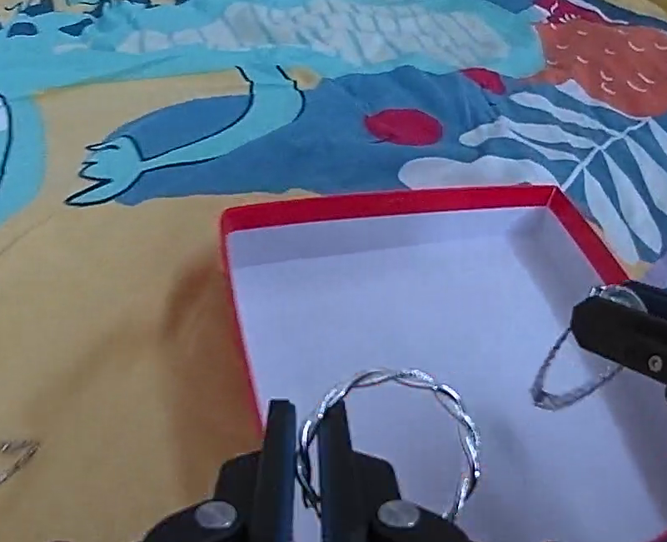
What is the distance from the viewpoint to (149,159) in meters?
0.327

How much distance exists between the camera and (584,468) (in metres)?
0.213

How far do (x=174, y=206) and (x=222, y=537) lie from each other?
25.4 cm

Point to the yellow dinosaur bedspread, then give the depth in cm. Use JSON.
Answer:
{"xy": [82, 320], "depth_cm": 23.3}

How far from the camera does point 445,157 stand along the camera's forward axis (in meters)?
0.361

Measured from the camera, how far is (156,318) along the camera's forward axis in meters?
0.240

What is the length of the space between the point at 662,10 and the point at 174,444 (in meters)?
0.846

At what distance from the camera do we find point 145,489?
184mm

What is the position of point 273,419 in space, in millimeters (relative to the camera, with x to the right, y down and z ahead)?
(-13, 33, 111)

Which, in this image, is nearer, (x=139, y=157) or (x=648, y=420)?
(x=648, y=420)

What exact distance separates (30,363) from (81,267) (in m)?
0.064

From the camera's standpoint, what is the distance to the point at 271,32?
0.488m

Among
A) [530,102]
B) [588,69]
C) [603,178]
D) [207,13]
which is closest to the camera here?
[603,178]

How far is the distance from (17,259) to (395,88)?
0.336m

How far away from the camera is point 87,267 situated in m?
0.256

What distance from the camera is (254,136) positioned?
0.354 m

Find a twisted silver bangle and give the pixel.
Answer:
[431, 395]

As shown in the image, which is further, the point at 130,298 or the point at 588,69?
the point at 588,69

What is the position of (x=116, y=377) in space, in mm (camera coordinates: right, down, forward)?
(-99, 49, 217)
